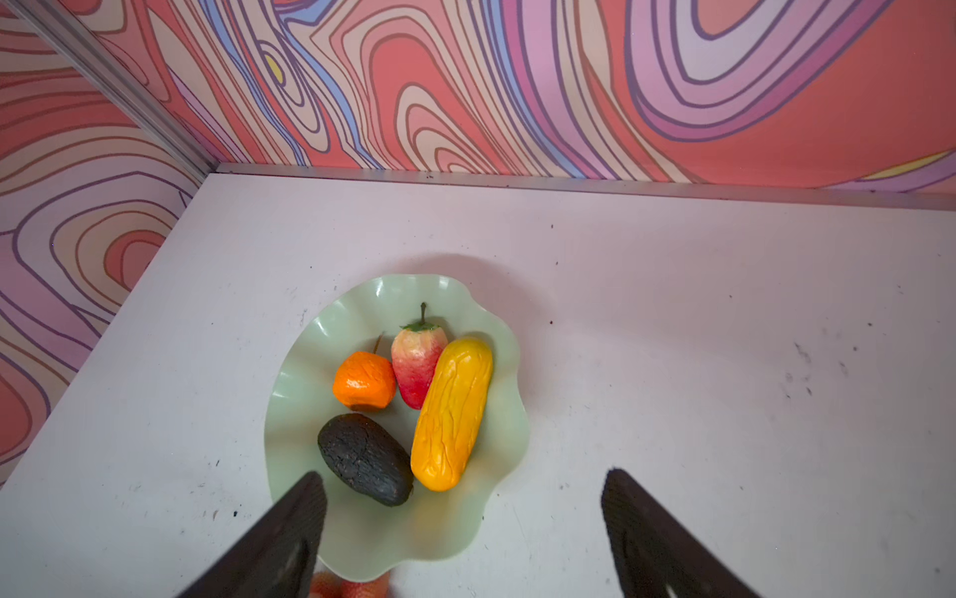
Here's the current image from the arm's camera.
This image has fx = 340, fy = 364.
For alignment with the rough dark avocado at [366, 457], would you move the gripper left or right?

left

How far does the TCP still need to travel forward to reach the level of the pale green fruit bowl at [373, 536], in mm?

around 92 mm

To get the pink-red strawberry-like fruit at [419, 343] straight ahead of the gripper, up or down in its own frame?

down

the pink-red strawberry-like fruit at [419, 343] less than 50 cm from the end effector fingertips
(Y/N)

Y

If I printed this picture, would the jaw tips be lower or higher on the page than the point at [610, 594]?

higher

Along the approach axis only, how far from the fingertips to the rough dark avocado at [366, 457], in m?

around 0.131 m

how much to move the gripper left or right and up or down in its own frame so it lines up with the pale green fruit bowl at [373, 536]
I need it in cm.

6.5 cm to the left, 18.3 cm down

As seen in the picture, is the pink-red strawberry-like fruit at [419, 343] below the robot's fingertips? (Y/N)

N

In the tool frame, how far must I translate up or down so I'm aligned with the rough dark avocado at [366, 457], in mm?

148 mm down

